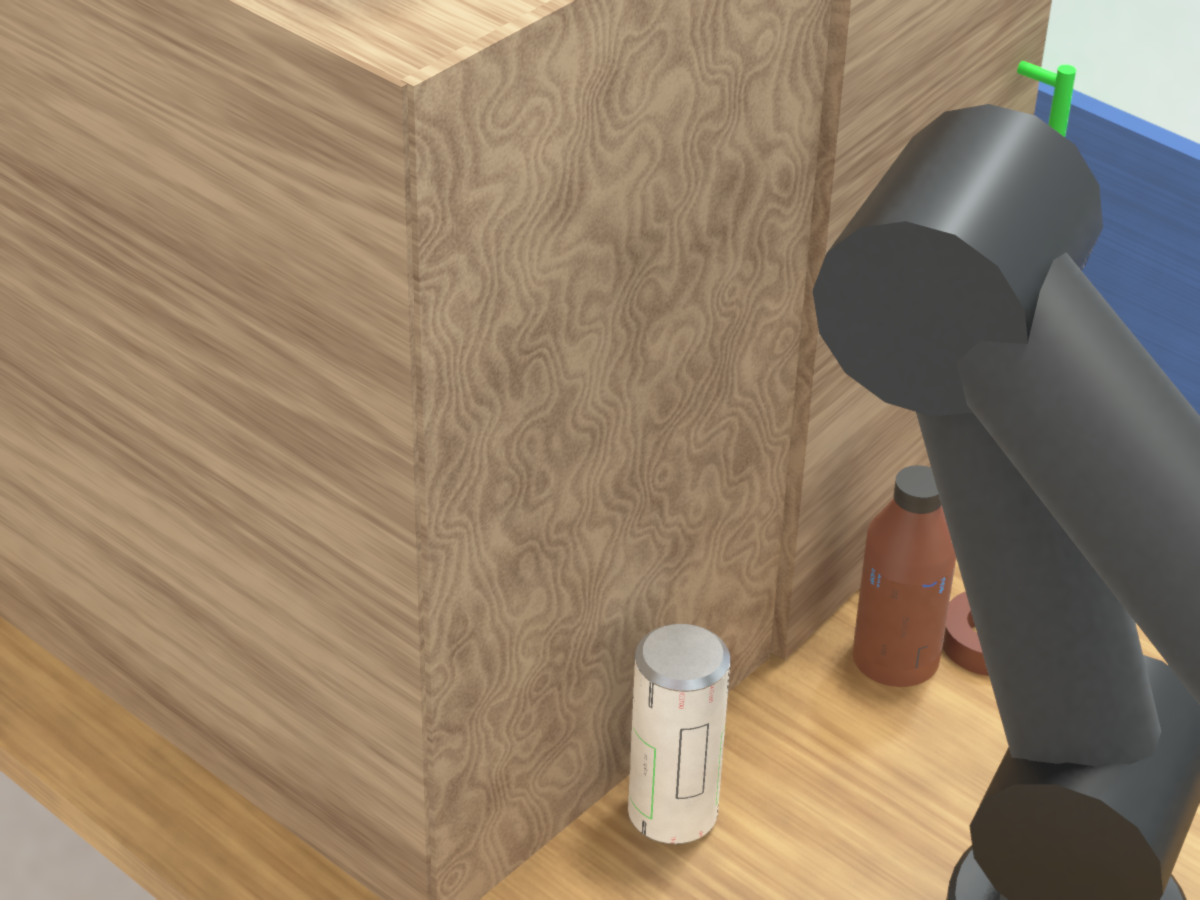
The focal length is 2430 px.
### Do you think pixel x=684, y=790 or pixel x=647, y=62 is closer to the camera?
pixel x=647, y=62

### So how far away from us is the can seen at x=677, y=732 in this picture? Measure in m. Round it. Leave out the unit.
1.4

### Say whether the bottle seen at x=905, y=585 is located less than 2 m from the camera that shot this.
yep

